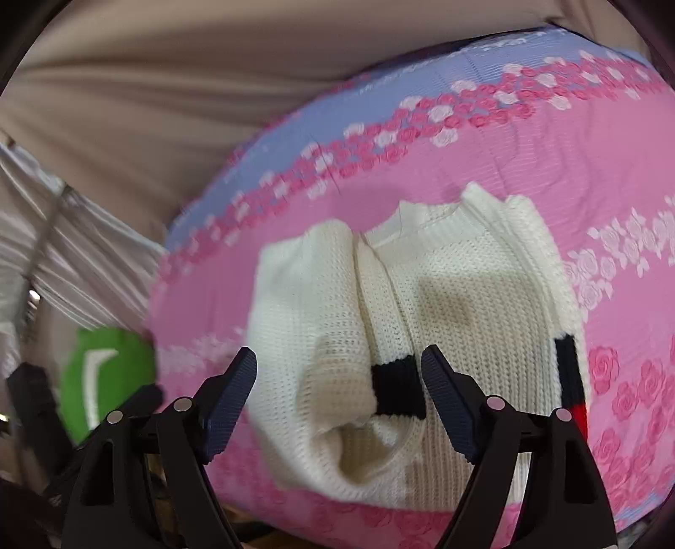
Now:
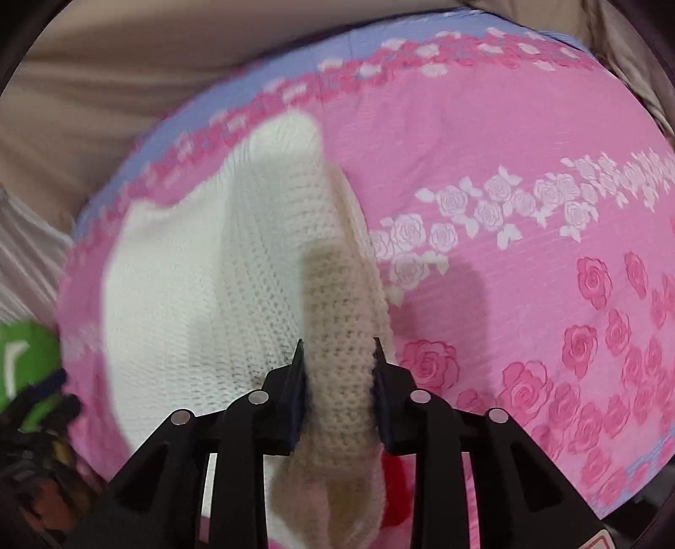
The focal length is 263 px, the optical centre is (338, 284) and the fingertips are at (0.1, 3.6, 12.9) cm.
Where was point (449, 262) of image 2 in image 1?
[612, 287]
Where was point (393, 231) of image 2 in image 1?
[579, 263]
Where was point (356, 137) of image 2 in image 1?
[527, 172]
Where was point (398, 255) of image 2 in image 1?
[583, 282]
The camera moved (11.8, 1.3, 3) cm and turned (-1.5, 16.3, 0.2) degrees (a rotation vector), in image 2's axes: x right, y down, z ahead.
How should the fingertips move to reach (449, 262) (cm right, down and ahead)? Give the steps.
In image 1: (612, 287)
Lens distortion: too large to triangulate
Depth by eye: about 15.9 cm
Right of the camera: about 7.2 cm
Down from the camera: about -1.4 cm
Offset = (right, down, depth) - fingertips = (7.2, -1.4, 15.9) - (0.1, 3.6, 12.9) = (7.1, -5.0, 3.0) cm
Between the fingers? no
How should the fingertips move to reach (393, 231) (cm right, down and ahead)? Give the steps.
In image 1: (579, 263)
Lens distortion: too large to triangulate
Depth by eye: about 17.7 cm
Right of the camera: about 3.8 cm
Down from the camera: about -3.7 cm
Offset = (right, down, depth) - fingertips = (3.8, -3.7, 17.7) - (0.1, 3.6, 12.9) = (3.7, -7.3, 4.8) cm
Between the fingers? no
